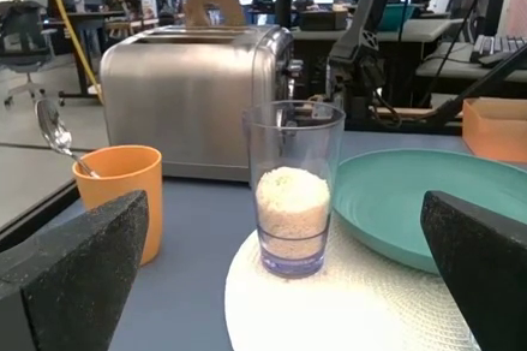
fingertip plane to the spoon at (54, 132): 23.7 cm
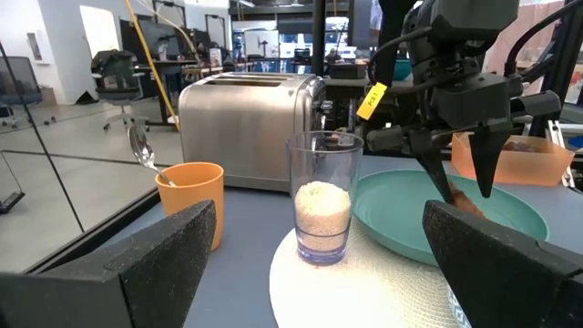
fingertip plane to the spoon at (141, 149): 23.7 cm
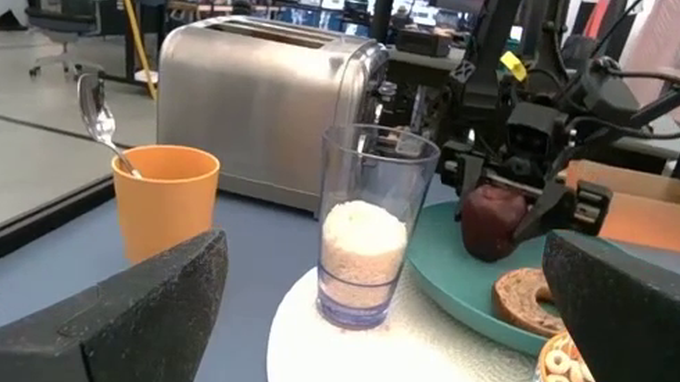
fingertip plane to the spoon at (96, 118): 23.5 cm
